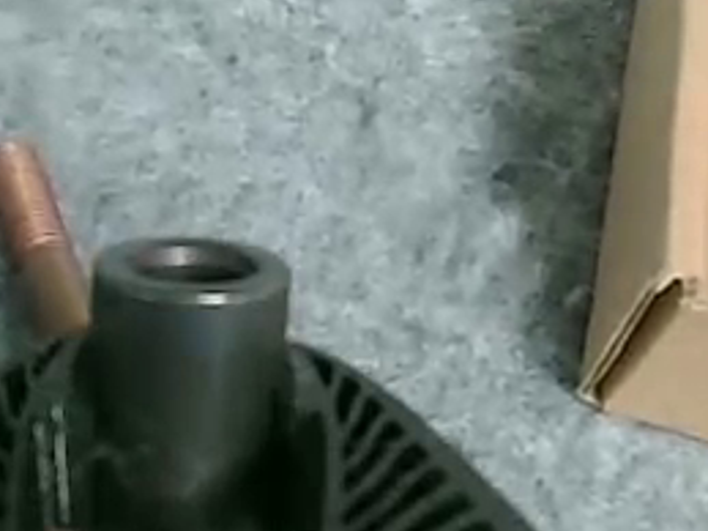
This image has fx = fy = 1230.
Find the distance between the loose bolt located at (x=34, y=231) and the camera. Give it in millimeters.
Approximately 200 mm.

Find the distance between the sleeve located at (x=176, y=332) and the camera. Give it in millimeters.
Approximately 114 mm.

Find the distance between the spot at (x=94, y=130) and the camera. Give it in millimeters.
Approximately 222 mm.

